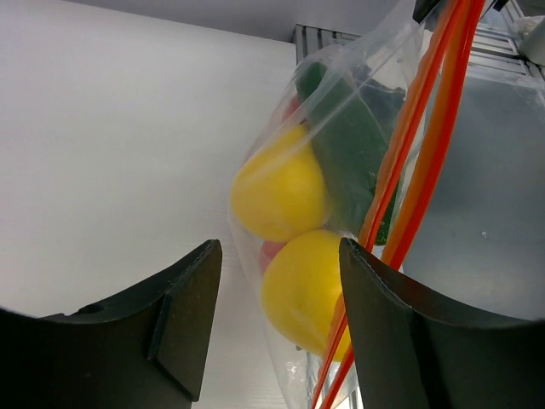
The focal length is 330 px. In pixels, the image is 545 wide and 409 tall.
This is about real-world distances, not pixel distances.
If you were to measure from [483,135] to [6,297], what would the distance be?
0.726m

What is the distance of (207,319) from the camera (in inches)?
4.85

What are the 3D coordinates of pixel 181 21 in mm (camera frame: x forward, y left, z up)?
(584, 168, 325)

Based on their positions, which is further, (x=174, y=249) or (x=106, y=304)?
(x=174, y=249)

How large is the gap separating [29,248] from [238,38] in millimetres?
450

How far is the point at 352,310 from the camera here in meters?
0.123

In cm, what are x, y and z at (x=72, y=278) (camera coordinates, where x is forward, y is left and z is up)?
(34.3, 21.3, -7.6)

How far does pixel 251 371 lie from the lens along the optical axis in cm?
33.9

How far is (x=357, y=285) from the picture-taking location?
11.5 centimetres

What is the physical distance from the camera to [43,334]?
0.044 m

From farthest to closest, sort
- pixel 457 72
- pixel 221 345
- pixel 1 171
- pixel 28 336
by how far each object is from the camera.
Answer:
pixel 1 171 → pixel 221 345 → pixel 457 72 → pixel 28 336

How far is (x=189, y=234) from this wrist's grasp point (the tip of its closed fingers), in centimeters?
26.5

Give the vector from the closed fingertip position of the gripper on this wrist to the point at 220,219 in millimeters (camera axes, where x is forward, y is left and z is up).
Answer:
(261, 70, 1)

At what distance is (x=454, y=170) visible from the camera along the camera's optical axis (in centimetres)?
53.7

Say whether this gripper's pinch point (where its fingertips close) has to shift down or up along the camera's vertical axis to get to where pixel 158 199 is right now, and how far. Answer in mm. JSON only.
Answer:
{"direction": "up", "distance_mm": 26}

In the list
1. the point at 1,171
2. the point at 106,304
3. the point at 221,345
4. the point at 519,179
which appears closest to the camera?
the point at 106,304

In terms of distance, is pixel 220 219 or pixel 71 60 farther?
pixel 71 60

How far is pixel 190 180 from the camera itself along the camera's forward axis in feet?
1.397

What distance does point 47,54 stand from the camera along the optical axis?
1.543 ft

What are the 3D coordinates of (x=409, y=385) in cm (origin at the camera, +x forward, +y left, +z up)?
(7.0, -2.8, -3.8)

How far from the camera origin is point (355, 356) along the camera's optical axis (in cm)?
11.8

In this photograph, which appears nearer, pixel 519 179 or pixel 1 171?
pixel 1 171

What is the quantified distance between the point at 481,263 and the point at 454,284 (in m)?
0.061

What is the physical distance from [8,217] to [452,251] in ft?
1.807

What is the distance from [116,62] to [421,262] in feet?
1.716

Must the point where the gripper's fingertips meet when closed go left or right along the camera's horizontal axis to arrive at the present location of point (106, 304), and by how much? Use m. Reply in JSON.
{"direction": "left", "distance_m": 0.042}

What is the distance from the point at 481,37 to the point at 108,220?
0.862 m
